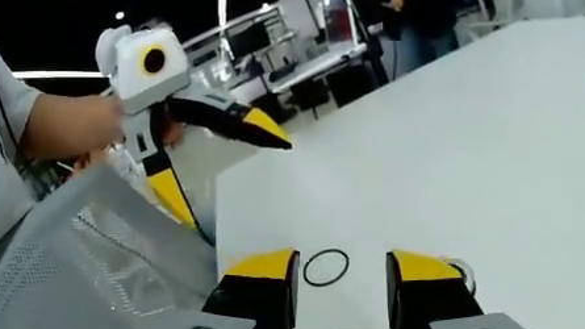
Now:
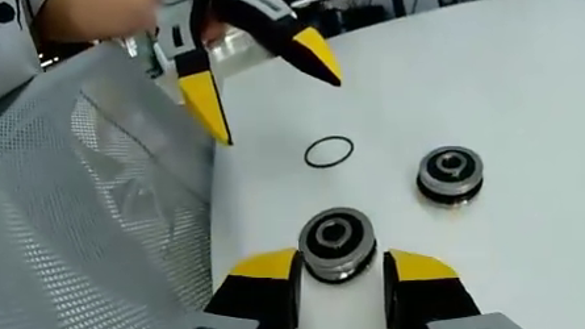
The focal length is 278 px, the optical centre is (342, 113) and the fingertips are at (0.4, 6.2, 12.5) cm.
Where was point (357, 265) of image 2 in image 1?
out of view
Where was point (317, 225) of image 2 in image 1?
out of view
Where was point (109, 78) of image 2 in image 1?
[101, 196]
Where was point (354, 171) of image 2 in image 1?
[351, 285]
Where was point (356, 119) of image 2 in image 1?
[350, 207]
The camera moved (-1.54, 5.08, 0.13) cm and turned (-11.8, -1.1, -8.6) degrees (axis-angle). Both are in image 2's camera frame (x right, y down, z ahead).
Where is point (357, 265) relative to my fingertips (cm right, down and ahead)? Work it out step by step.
In image 1: out of view, so can't triangulate
Depth ≈ 12.2 cm
Right of the camera ≈ 0.7 cm
Down from the camera ≈ 7.5 cm
Offset = (right, down, depth) - fingertips = (0.7, 7.5, 12.2) - (0.4, 6.2, 12.5) = (0.3, 1.3, -0.3) cm
Between the fingers? maybe
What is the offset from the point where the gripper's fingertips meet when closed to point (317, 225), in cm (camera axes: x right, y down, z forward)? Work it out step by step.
In image 1: out of view, so can't triangulate
Depth ≈ 14.6 cm
Right of the camera ≈ -1.4 cm
Down from the camera ≈ 6.3 cm
Offset = (right, down, depth) - fingertips = (-1.4, 6.3, 14.6) - (0.4, 6.2, 12.5) = (-1.8, 0.1, 2.1) cm
Between the fingers? no
